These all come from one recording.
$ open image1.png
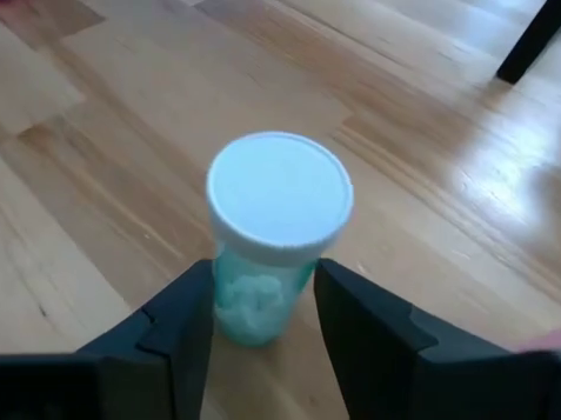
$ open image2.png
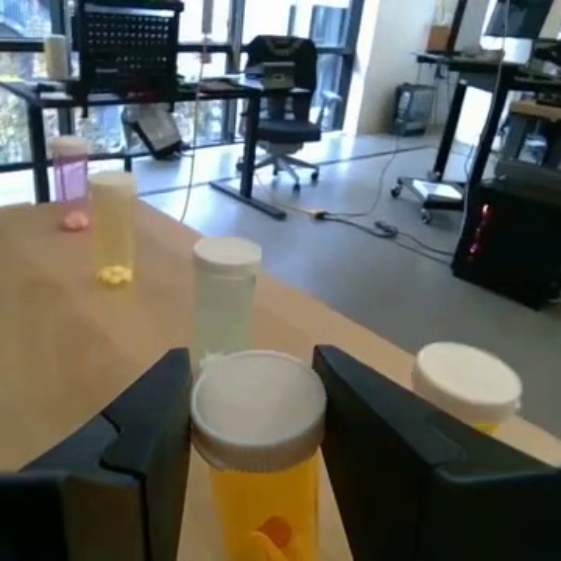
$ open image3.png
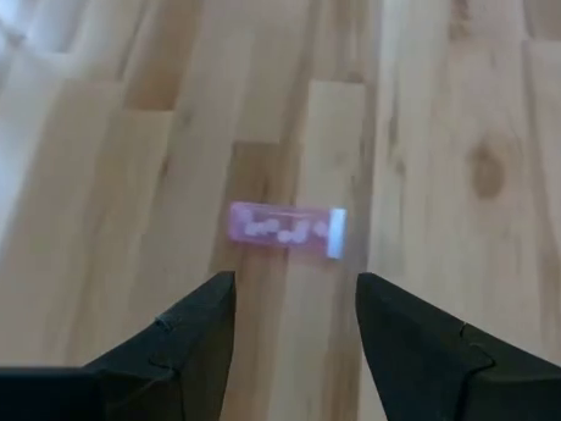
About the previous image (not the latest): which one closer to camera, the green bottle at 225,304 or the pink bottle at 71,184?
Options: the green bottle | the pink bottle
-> the green bottle
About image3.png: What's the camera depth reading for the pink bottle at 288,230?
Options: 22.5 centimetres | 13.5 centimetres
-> 22.5 centimetres
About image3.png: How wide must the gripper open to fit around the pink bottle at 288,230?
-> 2.4 centimetres
